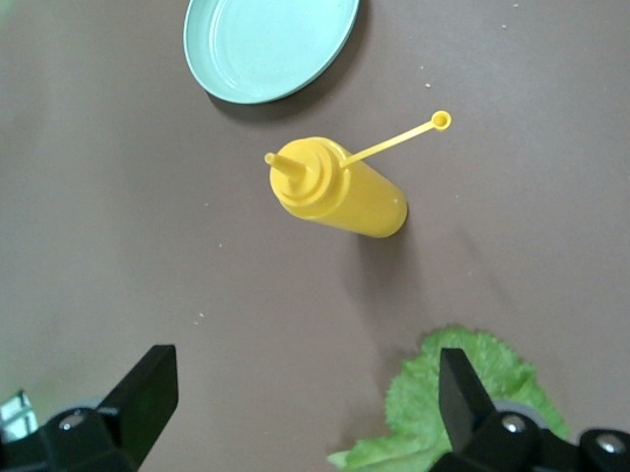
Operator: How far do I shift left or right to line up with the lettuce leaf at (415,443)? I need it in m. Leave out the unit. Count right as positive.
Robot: +0.064
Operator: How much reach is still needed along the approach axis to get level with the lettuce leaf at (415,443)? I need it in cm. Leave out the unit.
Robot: 13.7
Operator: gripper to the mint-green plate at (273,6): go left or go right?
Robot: left
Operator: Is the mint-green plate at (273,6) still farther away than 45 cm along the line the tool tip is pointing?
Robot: no
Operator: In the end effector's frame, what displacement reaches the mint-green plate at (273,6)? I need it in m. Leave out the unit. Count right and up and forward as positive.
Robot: (-0.057, +0.217, +0.325)
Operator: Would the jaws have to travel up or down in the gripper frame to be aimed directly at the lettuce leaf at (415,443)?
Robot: down
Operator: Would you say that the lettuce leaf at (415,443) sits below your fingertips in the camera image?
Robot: yes
